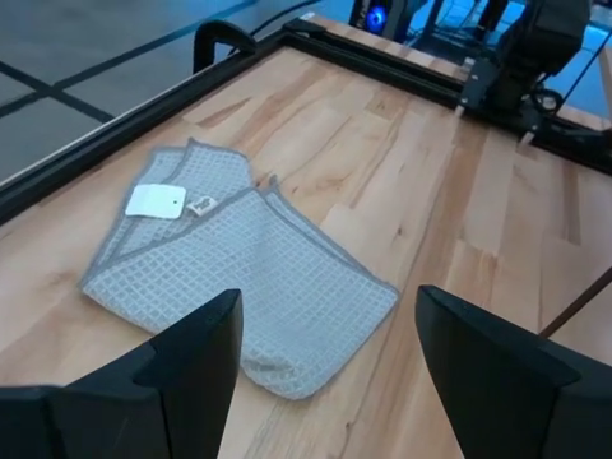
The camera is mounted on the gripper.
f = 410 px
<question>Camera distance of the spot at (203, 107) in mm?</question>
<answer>526</answer>
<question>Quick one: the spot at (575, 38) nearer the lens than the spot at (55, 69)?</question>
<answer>Yep.</answer>
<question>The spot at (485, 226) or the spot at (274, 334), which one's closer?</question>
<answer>spot at (274, 334)</answer>
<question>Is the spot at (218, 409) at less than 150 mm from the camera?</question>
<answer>Yep.</answer>
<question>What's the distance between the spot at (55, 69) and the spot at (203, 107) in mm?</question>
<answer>2147</answer>
